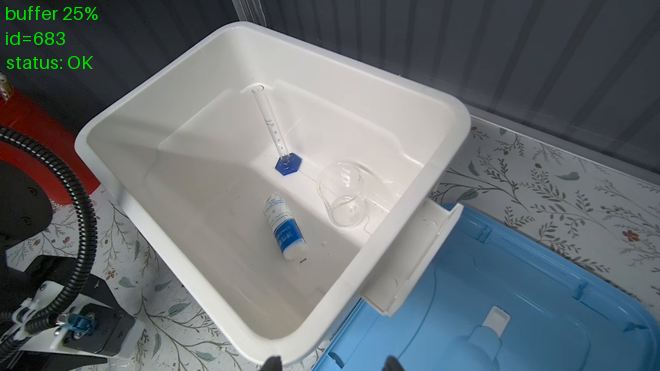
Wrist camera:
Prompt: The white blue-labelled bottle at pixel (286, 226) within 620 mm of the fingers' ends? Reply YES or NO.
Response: YES.

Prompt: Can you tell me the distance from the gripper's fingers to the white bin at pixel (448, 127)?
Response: I'd put it at 197 mm.

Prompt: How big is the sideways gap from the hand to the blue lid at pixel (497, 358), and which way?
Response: Probably 173 mm right.

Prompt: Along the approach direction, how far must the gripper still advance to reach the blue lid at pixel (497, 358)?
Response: Approximately 117 mm.

